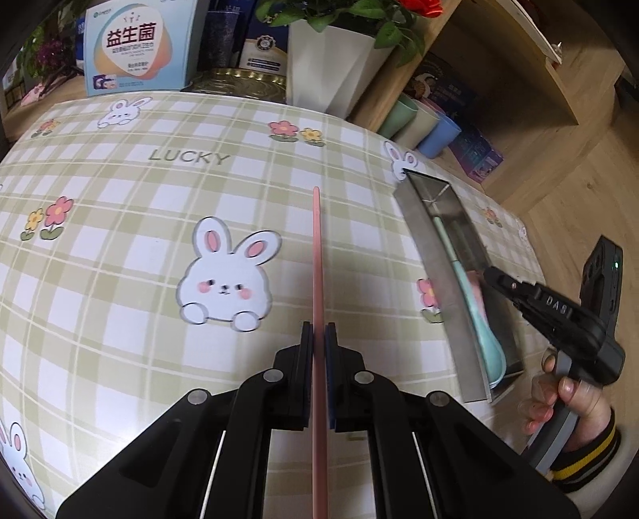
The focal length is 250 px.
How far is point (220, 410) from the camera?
0.068m

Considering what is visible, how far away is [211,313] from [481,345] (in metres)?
0.230

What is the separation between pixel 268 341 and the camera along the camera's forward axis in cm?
16.6

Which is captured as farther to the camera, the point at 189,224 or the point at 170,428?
the point at 189,224

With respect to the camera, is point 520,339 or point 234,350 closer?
point 234,350

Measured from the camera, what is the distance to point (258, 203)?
22.2cm

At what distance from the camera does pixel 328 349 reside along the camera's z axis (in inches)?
3.96

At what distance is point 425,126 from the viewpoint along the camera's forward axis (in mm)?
398

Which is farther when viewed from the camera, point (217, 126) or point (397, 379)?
point (217, 126)

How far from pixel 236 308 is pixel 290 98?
0.379m

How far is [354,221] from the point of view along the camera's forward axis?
25.3cm

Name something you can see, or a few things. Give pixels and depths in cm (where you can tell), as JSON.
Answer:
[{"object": "gold tin", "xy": [240, 82], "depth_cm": 40.0}, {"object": "printed box", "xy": [136, 44]}, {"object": "tray", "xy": [431, 256], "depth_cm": 24.6}, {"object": "pink chopstick", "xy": [316, 256]}]

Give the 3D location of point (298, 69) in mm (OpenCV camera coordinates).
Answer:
(-30, -307, 293)

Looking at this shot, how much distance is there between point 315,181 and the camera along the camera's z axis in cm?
26.4

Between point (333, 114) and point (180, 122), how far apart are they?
252 mm

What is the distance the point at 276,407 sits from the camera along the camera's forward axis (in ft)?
0.227

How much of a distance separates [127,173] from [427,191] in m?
0.376

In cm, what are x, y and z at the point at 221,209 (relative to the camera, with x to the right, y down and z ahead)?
(-8.6, -5.0, 20.4)
